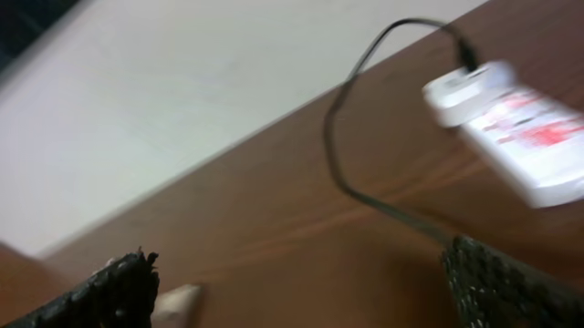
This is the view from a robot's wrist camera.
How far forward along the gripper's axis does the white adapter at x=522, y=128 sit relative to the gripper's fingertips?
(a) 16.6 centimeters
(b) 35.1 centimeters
(a)
